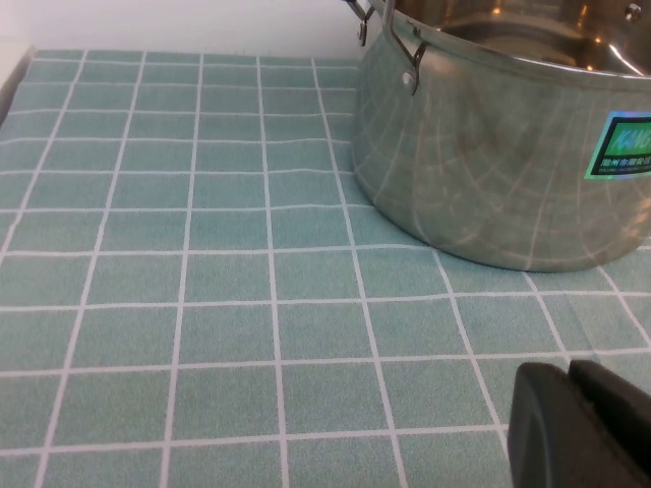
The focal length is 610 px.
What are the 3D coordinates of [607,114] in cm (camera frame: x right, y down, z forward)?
(13.3, -6.4, 28.8)

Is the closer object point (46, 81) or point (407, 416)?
point (407, 416)

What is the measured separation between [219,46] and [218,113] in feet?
0.357

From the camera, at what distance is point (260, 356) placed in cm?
30.7

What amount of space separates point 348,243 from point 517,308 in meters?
0.105

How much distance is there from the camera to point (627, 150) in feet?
1.000

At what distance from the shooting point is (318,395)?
0.292 metres

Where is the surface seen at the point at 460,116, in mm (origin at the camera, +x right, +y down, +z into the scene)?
(70, -69, 313)

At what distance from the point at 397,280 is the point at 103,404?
17.0 cm

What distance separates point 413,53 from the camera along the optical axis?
0.310m

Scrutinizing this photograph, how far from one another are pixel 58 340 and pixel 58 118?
22.4cm

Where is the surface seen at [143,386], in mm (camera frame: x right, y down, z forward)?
(-84, 63, 290)

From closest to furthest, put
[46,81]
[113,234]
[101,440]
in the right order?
[101,440] < [113,234] < [46,81]

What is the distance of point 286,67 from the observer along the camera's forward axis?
1.840 feet

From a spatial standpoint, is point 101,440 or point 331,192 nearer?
point 101,440

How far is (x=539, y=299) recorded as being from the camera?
1.160 feet

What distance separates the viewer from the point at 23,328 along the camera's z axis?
31.1cm

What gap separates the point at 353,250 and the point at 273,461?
14.7 centimetres

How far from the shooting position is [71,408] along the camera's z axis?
27.9cm

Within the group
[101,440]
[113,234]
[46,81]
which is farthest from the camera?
[46,81]

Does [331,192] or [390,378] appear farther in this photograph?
[331,192]

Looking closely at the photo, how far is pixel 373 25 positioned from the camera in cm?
34.0

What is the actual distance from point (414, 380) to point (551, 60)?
12.39 inches
